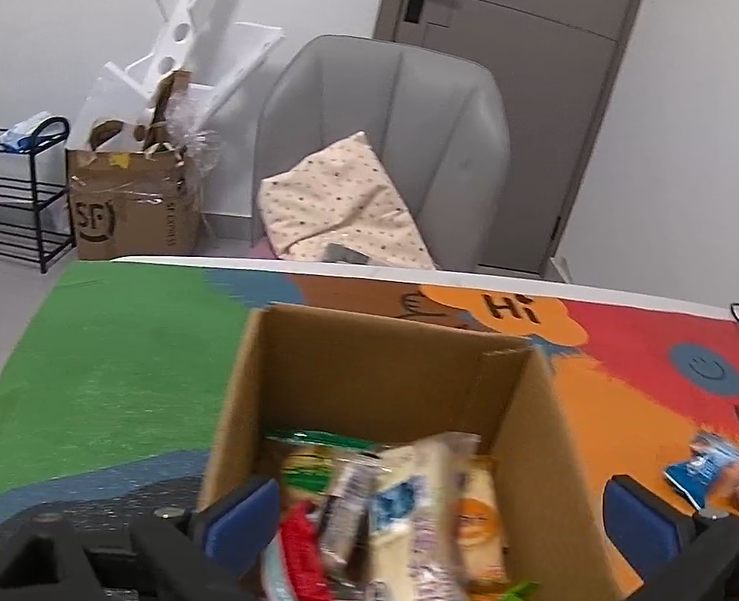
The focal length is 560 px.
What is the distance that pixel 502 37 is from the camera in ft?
5.750

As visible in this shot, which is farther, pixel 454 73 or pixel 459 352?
pixel 454 73

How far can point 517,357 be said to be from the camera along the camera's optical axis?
0.992ft

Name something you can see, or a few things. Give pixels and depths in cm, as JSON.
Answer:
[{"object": "box", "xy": [387, 373], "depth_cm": 31.1}]

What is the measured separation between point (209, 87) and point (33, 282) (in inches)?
34.86

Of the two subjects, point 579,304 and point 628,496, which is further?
point 579,304

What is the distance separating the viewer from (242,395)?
253mm

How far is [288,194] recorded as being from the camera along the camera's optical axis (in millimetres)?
995

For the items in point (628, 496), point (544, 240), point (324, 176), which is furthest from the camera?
point (544, 240)

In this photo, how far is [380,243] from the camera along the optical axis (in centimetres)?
103.7

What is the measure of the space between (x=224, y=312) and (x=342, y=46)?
76.7cm

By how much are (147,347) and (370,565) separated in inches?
10.30

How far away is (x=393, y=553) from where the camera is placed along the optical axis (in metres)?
0.225

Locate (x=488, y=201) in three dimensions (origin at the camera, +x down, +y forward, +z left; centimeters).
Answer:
(-18.5, 100.7, -21.6)

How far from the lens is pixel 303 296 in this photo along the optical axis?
49.7 cm

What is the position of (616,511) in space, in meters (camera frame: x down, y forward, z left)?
(0.053, 0.124, -0.062)

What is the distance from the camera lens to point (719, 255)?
48.19 inches

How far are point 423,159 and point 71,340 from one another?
31.96 inches
